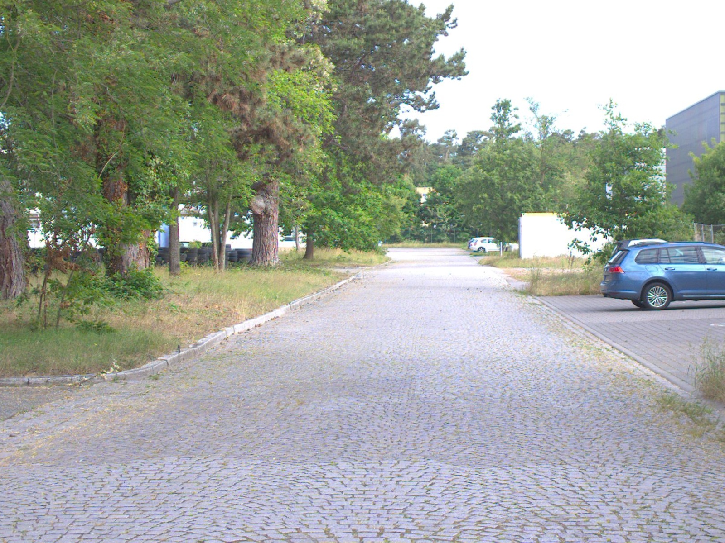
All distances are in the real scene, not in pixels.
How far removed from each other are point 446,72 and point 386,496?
4520 centimetres

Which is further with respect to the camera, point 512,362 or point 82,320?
point 82,320

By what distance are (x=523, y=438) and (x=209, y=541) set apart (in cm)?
455

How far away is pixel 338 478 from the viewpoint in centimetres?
987

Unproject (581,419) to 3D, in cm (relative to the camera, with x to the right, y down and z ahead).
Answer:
(191, 128, 1356)

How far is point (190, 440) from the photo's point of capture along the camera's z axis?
12045 mm

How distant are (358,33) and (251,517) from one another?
4262 centimetres

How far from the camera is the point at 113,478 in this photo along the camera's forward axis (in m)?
10.1

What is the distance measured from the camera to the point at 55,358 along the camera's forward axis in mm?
17643

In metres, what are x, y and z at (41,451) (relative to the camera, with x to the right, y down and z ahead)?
(-2.42, 1.36, 11.75)

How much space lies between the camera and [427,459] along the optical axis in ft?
35.7

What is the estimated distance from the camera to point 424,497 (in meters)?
9.21

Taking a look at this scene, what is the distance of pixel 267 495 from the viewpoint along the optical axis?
9.23 m

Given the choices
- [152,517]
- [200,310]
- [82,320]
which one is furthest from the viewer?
[200,310]

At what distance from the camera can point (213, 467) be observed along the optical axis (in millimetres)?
10547

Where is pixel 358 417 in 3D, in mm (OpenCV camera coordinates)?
(-37, 1239, 13258)

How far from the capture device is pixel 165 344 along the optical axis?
20.2 m

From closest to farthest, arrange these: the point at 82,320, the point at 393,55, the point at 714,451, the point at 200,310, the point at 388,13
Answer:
1. the point at 714,451
2. the point at 82,320
3. the point at 200,310
4. the point at 393,55
5. the point at 388,13

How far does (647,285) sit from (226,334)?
500 inches

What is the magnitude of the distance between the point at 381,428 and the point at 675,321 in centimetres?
1894

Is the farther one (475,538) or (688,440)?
(688,440)

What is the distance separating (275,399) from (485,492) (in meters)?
6.06
